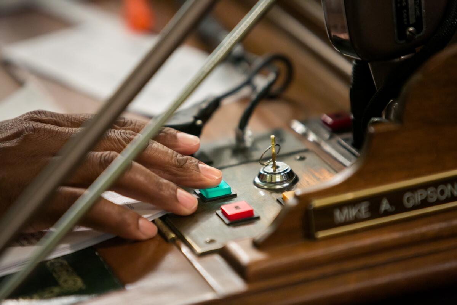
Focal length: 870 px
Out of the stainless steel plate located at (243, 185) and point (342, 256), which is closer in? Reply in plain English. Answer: The stainless steel plate located at (243, 185) and point (342, 256) differ in depth, and the closer of them is point (342, 256).
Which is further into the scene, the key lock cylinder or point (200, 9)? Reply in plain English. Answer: Depth comparison of the key lock cylinder and point (200, 9): the farther is the key lock cylinder.
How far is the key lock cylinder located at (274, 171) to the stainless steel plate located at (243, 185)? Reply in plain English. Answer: Going straight from the key lock cylinder located at (274, 171) to the stainless steel plate located at (243, 185) covers 2.6 cm.
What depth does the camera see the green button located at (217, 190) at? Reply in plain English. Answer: The green button located at (217, 190) has a depth from the camera of 63.5 cm.
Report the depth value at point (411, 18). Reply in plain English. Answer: The range from the camera to point (411, 18) is 60.8 cm.
